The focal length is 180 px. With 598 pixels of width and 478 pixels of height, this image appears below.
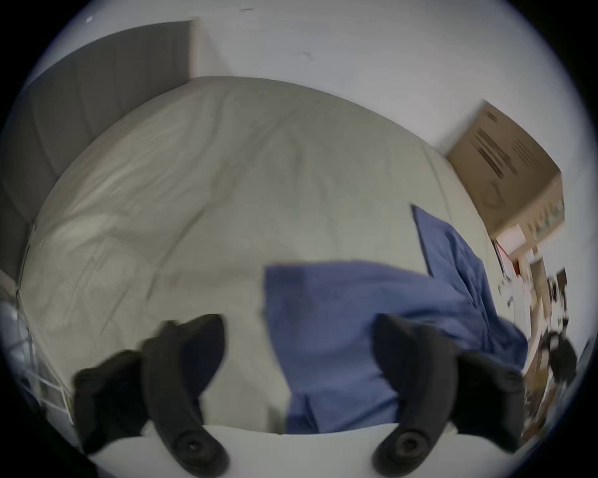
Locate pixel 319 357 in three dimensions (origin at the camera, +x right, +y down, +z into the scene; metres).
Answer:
(0.019, 0.116, 0.149)

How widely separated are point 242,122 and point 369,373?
1.615 feet

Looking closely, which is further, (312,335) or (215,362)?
(312,335)

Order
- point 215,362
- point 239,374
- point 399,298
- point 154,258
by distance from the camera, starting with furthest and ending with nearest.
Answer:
point 399,298, point 154,258, point 239,374, point 215,362

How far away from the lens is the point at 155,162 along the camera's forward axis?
22.2 cm

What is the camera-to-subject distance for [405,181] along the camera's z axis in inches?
14.58

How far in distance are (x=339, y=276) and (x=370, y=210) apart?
139 millimetres

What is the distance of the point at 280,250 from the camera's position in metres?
0.203

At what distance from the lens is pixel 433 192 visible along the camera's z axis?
40.0cm

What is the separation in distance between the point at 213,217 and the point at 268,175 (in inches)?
4.24

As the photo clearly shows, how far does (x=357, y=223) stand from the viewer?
0.834ft

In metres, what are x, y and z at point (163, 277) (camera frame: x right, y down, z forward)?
(-0.146, 0.041, 0.151)

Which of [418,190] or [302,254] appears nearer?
[302,254]

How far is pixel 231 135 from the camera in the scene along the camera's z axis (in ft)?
0.964

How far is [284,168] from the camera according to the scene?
275 millimetres

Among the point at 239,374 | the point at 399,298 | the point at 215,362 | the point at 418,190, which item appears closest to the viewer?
the point at 215,362

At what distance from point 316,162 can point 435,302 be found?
31.3 centimetres

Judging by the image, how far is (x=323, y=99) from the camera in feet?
1.827

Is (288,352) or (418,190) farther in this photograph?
(418,190)

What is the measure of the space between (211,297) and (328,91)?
0.946 metres

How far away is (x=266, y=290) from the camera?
0.177 meters

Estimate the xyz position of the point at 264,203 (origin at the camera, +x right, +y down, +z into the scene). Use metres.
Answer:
(-0.046, -0.048, 0.230)

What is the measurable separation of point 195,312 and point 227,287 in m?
0.043
